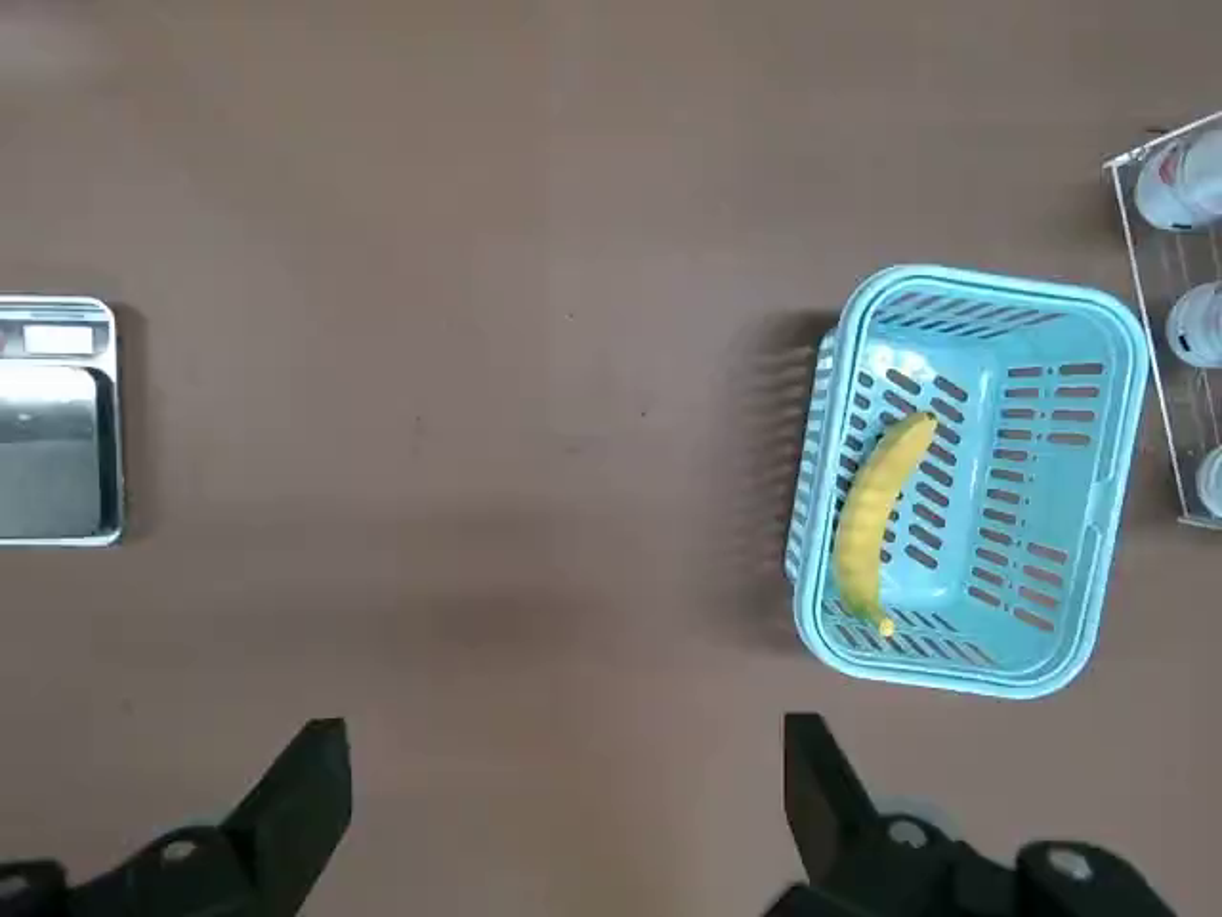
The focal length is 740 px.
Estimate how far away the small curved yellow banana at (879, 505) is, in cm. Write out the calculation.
Actual size: about 15.6 cm
Edge pixels: (856, 616), (898, 423)
Size in pixels = sqrt((898 - 856)^2 + (616 - 423)^2) = 198 px
Depth = focal length * actual size / size in pixels = 740 * 15.6 / 198 = 58.3 cm
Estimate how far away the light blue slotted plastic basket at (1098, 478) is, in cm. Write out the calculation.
Actual size: about 27.3 cm
Edge pixels: (929, 686), (996, 276)
Size in pixels = sqrt((996 - 929)^2 + (686 - 276)^2) = 415 px
Depth = focal length * actual size / size in pixels = 740 * 27.3 / 415 = 48.7 cm
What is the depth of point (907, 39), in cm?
60.4
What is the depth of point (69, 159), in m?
0.610
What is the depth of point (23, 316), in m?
0.597
